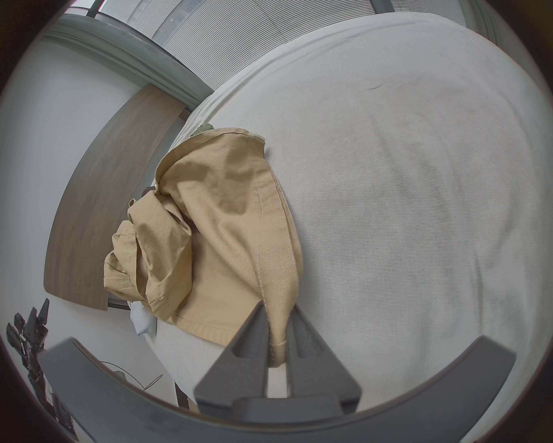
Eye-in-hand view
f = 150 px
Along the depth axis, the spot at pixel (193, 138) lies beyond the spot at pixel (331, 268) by 51 millimeters.
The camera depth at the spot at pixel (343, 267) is 96 millimeters.
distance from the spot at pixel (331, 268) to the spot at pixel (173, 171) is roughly 209 millimeters
